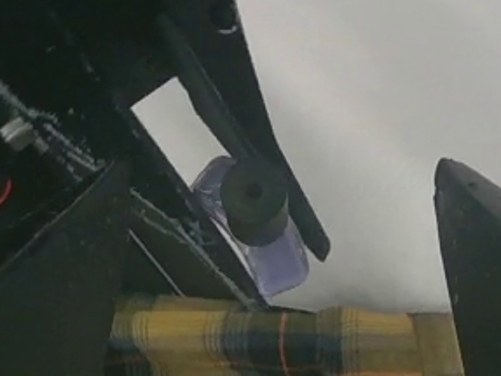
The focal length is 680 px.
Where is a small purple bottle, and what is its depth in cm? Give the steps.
Position in the image: (241, 193)
Opposite edges: (220, 157), (302, 281)
Size in pixels = √((302 − 220)² + (281 − 157)²) = 149 px
Physical size ≈ 4.1 cm
Distance from the camera = focal length × physical size / size in pixels = 680 × 4.1 / 149 = 18.7 cm
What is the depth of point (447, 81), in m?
0.50
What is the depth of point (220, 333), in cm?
41.5
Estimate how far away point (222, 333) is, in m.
0.41
